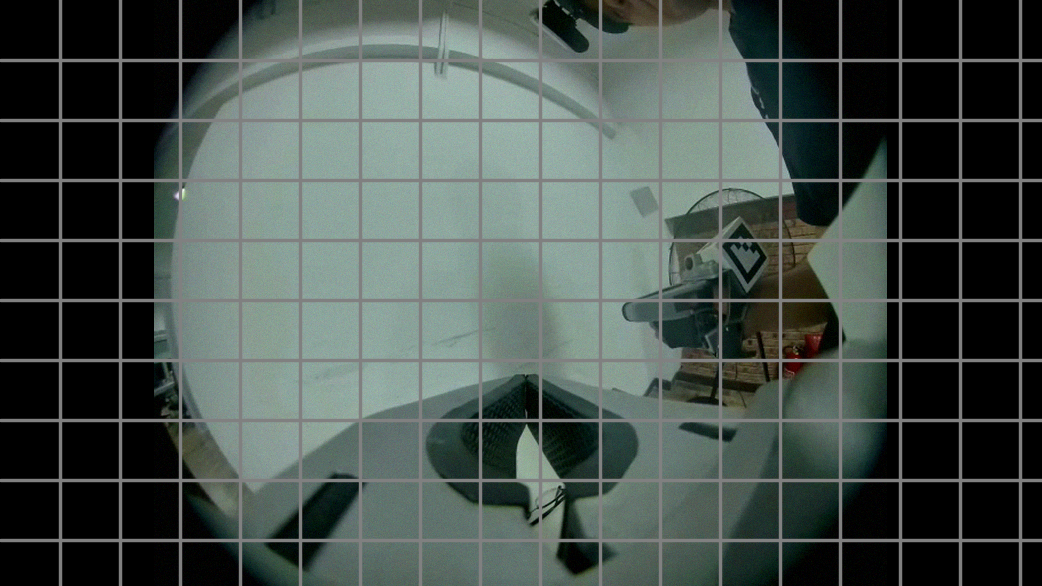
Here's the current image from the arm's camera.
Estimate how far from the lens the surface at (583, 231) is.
27.4 inches.

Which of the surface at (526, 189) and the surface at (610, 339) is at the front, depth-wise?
The surface at (526, 189).

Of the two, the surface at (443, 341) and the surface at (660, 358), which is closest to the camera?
The surface at (443, 341).

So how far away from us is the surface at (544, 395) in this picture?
3.4 inches.

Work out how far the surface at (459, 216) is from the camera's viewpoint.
16.6 inches.

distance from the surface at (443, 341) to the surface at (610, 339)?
29.1 inches.

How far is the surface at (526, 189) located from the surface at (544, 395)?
24.1 inches.

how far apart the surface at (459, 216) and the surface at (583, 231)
20.3 inches.

